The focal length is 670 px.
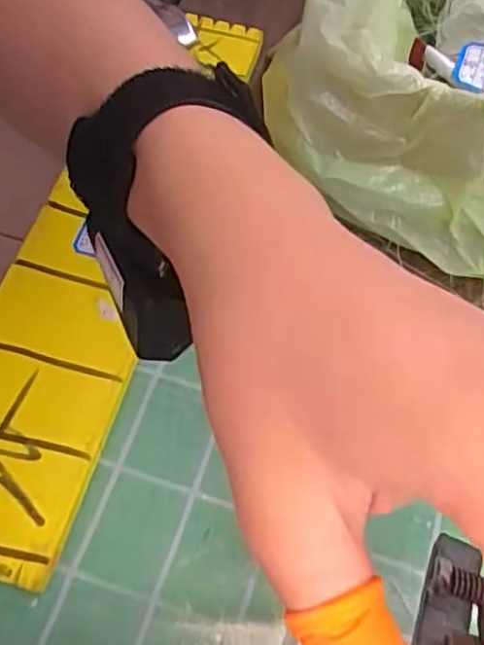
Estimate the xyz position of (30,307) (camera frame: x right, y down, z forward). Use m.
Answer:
(-0.109, -0.009, 0.359)

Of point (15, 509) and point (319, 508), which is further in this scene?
point (15, 509)

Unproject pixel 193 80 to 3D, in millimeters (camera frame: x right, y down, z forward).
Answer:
(-16, -79, 213)

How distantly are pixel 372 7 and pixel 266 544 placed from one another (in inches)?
10.62

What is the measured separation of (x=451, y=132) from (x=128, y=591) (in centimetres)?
25.6

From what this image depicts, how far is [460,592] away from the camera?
0.20m

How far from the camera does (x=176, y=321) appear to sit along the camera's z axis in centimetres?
25.3

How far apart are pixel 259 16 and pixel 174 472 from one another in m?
0.32

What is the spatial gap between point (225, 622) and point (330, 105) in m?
0.25

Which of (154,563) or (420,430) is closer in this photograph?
(420,430)

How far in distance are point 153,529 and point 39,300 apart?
130mm

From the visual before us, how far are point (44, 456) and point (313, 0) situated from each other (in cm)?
26.0

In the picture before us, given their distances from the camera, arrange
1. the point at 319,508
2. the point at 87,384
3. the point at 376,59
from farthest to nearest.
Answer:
the point at 87,384
the point at 376,59
the point at 319,508

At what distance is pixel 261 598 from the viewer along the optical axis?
0.32 meters

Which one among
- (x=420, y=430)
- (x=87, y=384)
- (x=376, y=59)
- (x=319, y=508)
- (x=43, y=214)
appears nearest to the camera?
(x=420, y=430)

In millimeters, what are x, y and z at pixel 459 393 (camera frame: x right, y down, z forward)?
(42, 14, 130)

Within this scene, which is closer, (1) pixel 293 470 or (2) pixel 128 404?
(1) pixel 293 470

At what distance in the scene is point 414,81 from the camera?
1.001 ft

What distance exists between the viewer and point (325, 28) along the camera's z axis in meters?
0.32

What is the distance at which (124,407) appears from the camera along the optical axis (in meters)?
0.35

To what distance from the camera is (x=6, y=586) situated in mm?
317

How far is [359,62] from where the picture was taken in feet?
1.01

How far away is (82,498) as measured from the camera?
12.91 inches
